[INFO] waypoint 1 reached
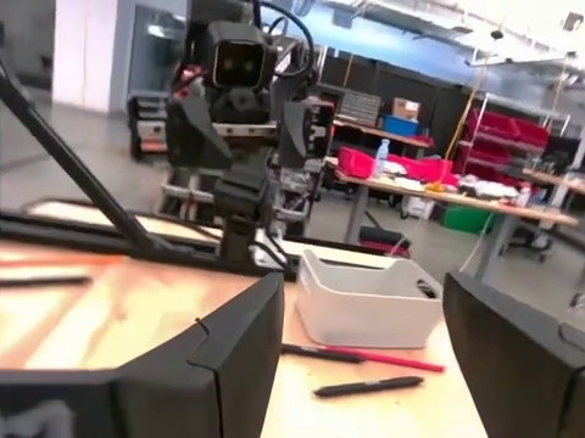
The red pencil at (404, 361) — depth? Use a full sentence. The z-distance from the camera to the red pencil at (404, 361) is 48.7 cm.
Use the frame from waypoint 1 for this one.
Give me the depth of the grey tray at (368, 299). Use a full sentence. Looking through the camera, the grey tray at (368, 299) is about 47.9 cm away.
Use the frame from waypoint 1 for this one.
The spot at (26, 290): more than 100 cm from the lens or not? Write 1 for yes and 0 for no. 0
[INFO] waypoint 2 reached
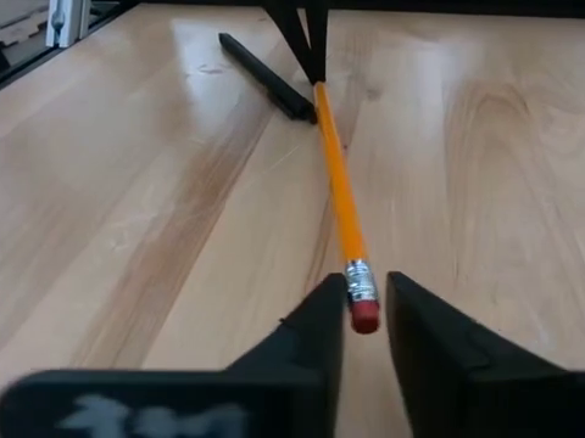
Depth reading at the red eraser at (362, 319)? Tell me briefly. The red eraser at (362, 319) sits 9.1 cm from the camera.
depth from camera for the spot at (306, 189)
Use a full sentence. From the viewpoint of this photo, the spot at (306, 189) is 17.4 cm away.
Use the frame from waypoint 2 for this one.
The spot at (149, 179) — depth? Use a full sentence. The picture puts the spot at (149, 179) at a depth of 18.8 cm.
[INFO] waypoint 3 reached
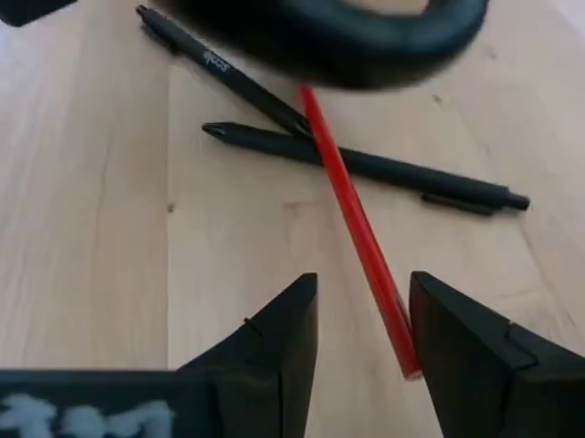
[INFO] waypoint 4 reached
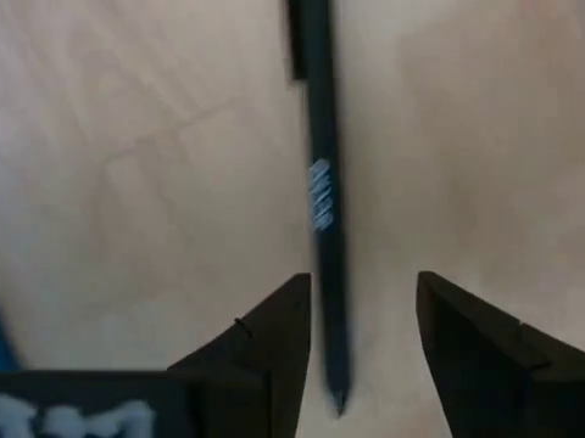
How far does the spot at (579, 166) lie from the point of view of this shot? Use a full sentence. The camera is separated from the spot at (579, 166) by 10.3 cm.
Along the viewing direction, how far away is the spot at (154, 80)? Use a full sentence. In camera coordinates, the spot at (154, 80) has a depth of 11.7 cm.
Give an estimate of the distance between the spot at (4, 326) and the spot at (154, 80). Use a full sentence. The straight-line distance between the spot at (4, 326) and the spot at (154, 80) is 9.8 cm.
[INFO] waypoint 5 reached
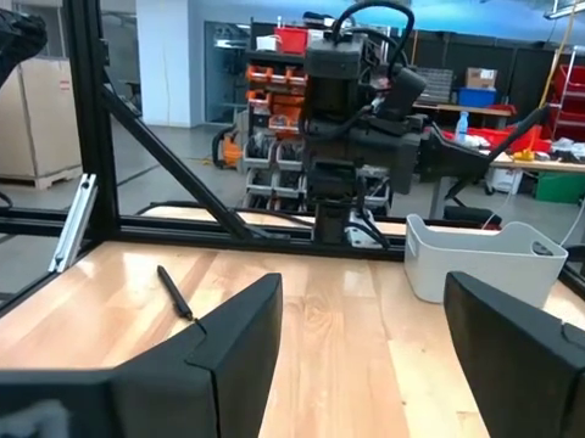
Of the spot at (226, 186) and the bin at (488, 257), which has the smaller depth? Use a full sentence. Of the two, the spot at (226, 186) and the bin at (488, 257), the one nearest the camera is the bin at (488, 257).
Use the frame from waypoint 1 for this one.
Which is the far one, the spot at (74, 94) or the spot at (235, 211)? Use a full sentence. Looking at the spot at (74, 94) and the spot at (235, 211), the one further back is the spot at (74, 94).
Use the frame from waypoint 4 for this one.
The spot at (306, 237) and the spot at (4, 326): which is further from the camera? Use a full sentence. Comparing the spot at (306, 237) with the spot at (4, 326), the object at greater depth is the spot at (4, 326).
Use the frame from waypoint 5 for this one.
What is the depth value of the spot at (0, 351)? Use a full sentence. In camera coordinates, the spot at (0, 351) has a depth of 39.3 cm.
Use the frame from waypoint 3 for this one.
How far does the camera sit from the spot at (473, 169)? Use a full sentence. Measured from the camera, the spot at (473, 169) is 17.1 cm away.
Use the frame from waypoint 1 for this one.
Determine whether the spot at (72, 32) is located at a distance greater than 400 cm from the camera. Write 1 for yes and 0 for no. 1
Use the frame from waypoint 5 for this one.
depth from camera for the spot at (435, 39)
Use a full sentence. Measured from the camera, the spot at (435, 39) is 403.7 cm away.
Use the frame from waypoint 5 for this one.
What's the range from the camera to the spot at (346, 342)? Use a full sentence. The z-distance from the camera to the spot at (346, 342) is 42.4 cm.
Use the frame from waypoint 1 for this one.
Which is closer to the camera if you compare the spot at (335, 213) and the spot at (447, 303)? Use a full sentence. Comparing how far the spot at (335, 213) and the spot at (447, 303) are from the camera, the nearer is the spot at (447, 303).
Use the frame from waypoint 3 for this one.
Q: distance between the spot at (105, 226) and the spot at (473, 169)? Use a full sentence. Between the spot at (105, 226) and the spot at (473, 169), the distance is 15.9 cm.
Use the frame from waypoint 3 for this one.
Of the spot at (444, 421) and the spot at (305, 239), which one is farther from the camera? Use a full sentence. Of the pair the spot at (305, 239) and the spot at (444, 421), the one farther out is the spot at (305, 239).
